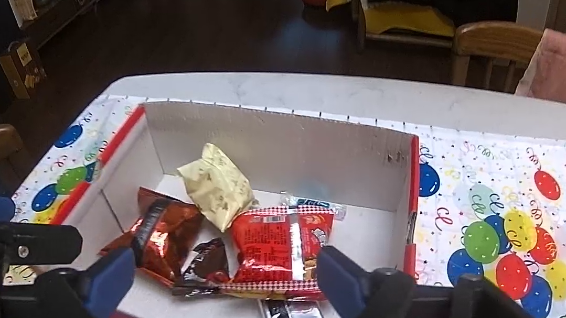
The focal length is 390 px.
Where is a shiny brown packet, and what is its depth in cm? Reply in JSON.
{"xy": [164, 231], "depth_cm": 35.7}
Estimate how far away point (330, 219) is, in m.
0.363
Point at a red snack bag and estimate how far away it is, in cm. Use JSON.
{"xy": [279, 247], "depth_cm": 32.1}
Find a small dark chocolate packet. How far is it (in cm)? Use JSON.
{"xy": [206, 266], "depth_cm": 33.0}
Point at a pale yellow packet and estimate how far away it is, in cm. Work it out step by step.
Location: (219, 185)
Edges: (193, 160), (241, 213)
Size in the image = √((241 - 193)² + (213 - 160)²) = 72 px
Actual size ≈ 6.8 cm
Depth = focal length × actual size / size in the image = 390 × 6.8 / 72 = 36.8 cm
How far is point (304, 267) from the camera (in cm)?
30.2
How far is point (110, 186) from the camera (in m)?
0.369
